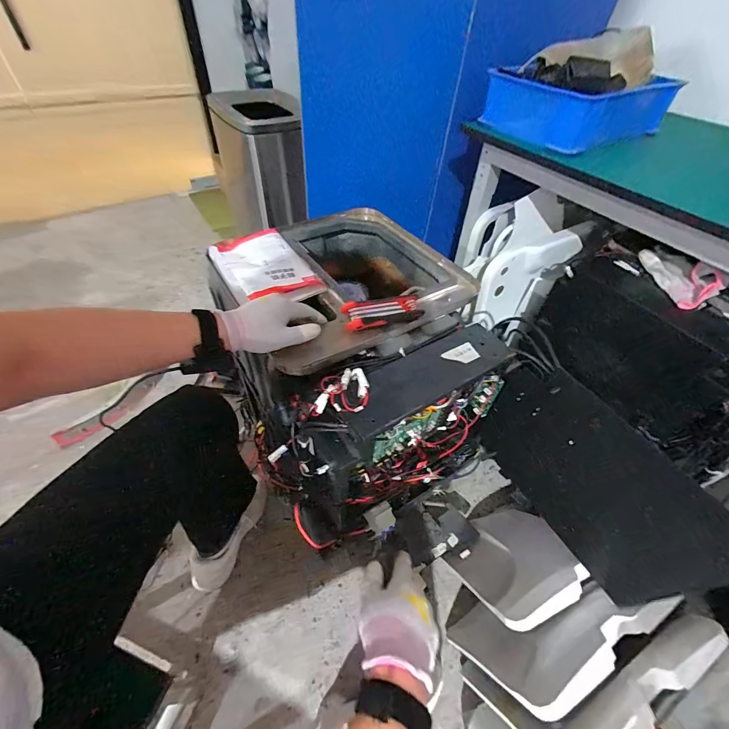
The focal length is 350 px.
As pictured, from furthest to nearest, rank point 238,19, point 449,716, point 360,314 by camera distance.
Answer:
point 238,19 → point 449,716 → point 360,314

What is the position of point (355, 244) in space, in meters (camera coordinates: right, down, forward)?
(-0.020, -0.273, 0.805)

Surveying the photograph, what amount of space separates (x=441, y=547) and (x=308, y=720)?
0.412 metres

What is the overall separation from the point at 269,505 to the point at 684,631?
2.716 feet

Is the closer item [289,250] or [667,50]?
[289,250]

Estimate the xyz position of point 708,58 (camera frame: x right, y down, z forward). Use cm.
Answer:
(79.4, -70.6, 81.9)

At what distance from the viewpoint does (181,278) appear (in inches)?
64.33

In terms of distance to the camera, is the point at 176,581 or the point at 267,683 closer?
the point at 267,683

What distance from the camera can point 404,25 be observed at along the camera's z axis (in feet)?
2.331

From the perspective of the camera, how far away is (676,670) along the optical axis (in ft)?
1.756

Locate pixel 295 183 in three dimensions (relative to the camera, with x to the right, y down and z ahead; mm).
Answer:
(-246, -646, 1269)

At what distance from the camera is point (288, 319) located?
48.5 centimetres

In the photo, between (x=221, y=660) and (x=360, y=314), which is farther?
(x=221, y=660)

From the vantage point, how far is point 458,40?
76.4 centimetres

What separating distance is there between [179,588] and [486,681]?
68.2 centimetres

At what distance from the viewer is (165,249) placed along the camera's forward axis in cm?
170.5

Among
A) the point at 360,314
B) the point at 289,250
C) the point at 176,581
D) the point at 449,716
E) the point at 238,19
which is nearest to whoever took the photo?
the point at 360,314

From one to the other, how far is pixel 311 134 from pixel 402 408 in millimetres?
976

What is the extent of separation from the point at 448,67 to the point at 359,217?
16.74 inches

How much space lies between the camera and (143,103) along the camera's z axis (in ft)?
5.811

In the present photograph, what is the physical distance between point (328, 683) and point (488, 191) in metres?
1.178

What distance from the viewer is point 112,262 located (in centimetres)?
163.2

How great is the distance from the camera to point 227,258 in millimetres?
653
